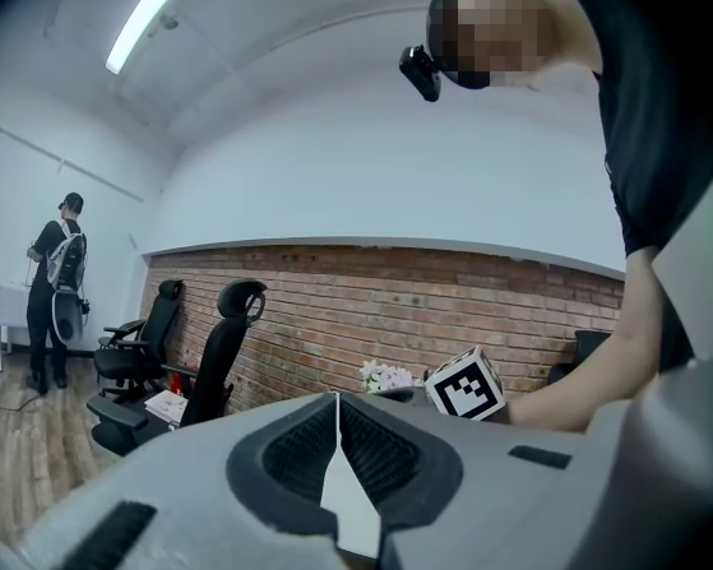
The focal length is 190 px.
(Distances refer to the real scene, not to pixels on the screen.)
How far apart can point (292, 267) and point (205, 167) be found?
1.751 m

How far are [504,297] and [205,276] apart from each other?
77.31 inches

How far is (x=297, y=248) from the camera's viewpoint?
42.47 inches

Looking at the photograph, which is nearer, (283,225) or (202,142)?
(283,225)

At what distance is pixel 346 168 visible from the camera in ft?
3.073

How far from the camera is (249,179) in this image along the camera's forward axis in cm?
118.0

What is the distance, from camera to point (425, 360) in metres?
0.762

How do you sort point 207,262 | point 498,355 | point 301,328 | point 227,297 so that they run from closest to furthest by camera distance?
point 227,297, point 498,355, point 301,328, point 207,262

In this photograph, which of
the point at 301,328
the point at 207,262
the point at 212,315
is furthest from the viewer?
the point at 207,262

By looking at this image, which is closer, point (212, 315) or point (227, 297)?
point (227, 297)

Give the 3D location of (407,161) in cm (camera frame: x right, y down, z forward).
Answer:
(25.6, -60.0, 85.0)

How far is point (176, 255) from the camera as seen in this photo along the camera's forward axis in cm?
156.5

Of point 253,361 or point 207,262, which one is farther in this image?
point 207,262

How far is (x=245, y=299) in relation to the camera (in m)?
0.679

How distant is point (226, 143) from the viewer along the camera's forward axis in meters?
1.520

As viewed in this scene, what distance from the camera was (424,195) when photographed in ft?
2.579

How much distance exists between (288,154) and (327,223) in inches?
27.51

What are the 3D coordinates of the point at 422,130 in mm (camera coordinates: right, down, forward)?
(371, -828, 874)

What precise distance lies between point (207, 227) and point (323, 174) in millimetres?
1013

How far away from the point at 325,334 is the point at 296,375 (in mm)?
273

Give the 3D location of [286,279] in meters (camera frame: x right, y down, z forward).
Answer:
(-0.400, -0.033, 1.050)

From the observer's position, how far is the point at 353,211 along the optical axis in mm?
862

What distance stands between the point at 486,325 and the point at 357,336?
1.854 ft
